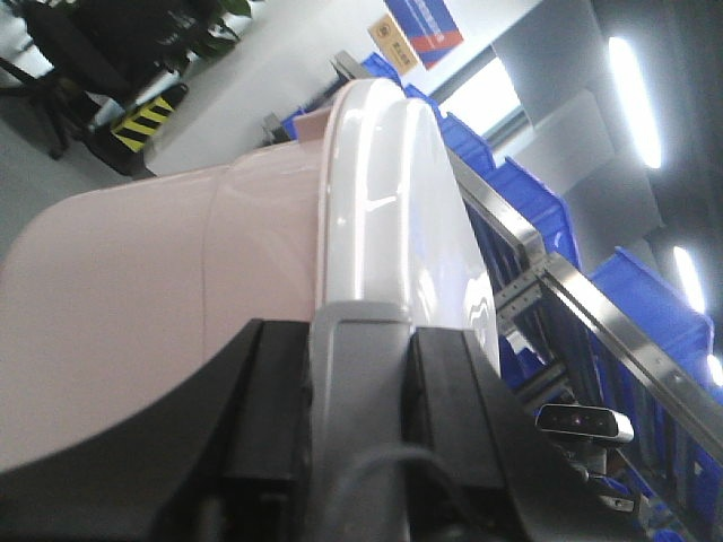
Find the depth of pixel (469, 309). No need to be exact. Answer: Its depth is about 9 inches.
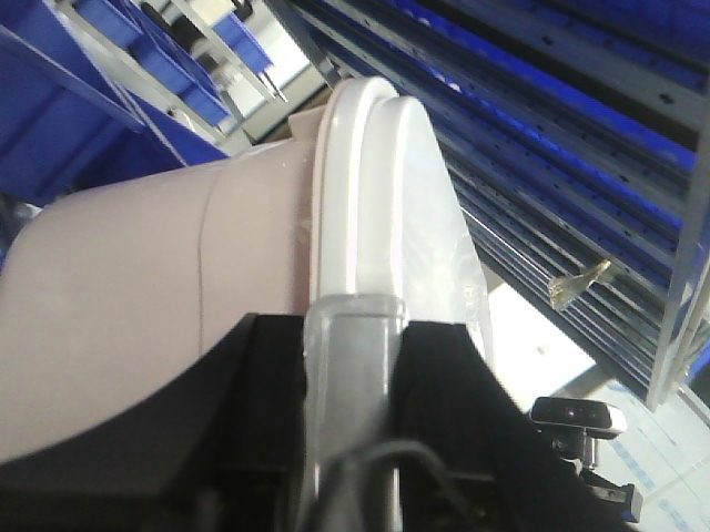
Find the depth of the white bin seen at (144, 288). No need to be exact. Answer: Its depth is about 8 inches.
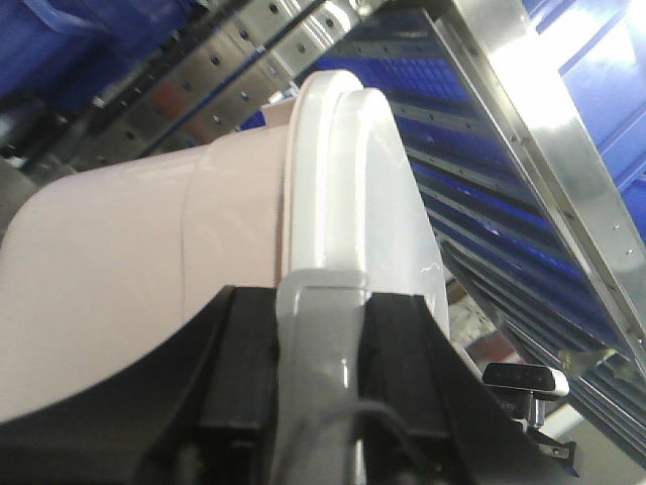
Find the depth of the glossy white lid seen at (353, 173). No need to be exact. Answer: Its depth is about 5 inches.
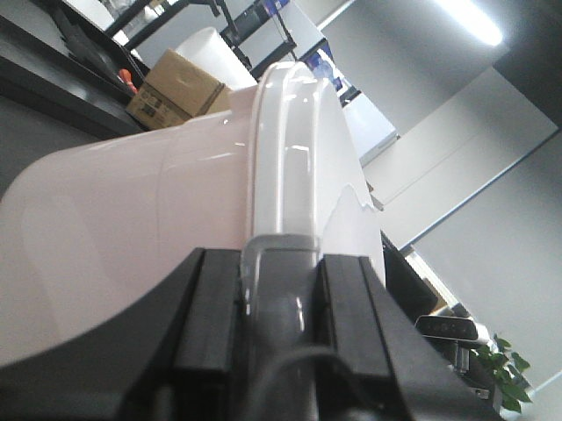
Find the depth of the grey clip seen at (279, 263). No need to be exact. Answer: Its depth is about 4 inches.
